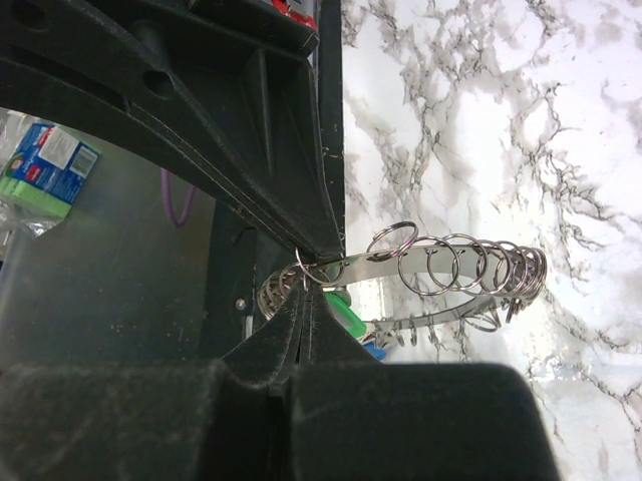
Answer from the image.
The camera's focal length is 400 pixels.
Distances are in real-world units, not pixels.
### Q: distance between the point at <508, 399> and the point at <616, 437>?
32.4 cm

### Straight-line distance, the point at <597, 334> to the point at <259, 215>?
28.6 cm

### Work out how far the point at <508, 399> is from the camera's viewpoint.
3.2 cm

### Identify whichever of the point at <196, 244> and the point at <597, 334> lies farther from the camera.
The point at <196, 244>

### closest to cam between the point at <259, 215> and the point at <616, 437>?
The point at <259, 215>

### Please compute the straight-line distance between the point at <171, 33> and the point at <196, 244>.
36.3 cm

